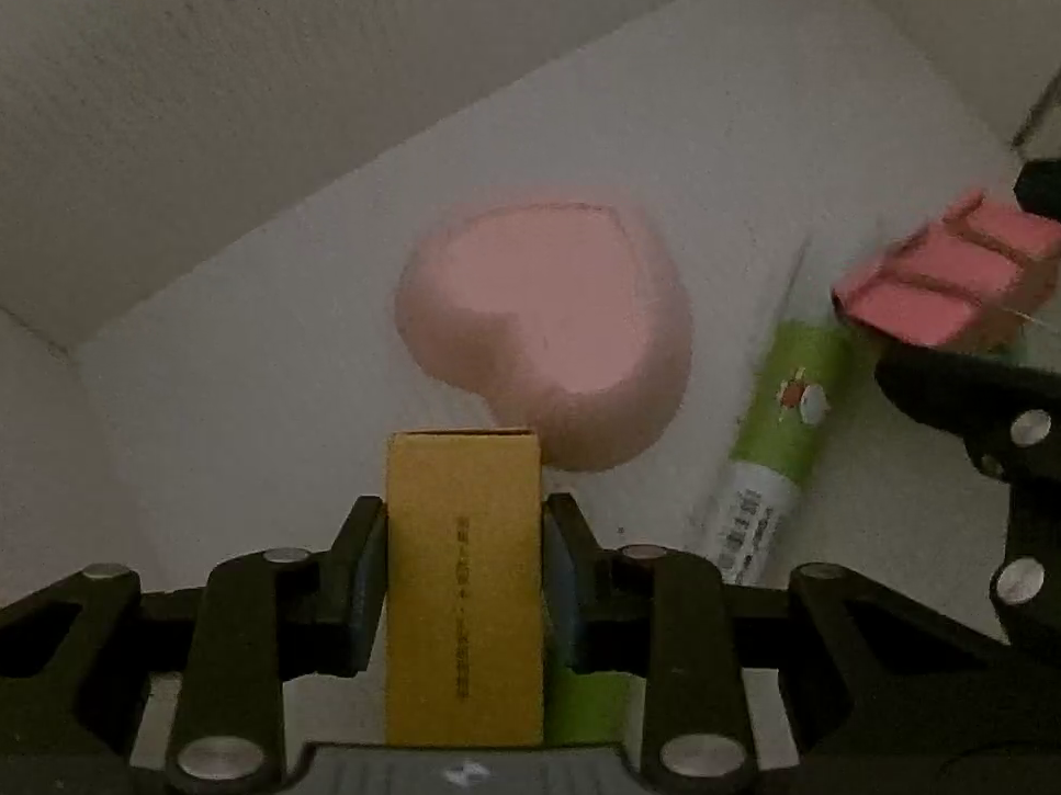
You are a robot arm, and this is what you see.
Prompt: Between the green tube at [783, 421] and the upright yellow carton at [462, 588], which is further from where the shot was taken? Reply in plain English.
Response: Between the upright yellow carton at [462, 588] and the green tube at [783, 421], the object deeper in the scene is the green tube.

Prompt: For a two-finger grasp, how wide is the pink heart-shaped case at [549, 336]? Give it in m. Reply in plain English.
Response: For the pink heart-shaped case at [549, 336], the width is 0.068 m.

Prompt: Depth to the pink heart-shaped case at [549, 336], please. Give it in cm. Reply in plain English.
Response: In this image, the depth of the pink heart-shaped case at [549, 336] is roughly 17.6 cm.

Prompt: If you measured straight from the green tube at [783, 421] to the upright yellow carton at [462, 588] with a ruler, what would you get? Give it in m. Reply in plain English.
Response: A string stretched from the green tube at [783, 421] to the upright yellow carton at [462, 588] would measure 0.079 m.

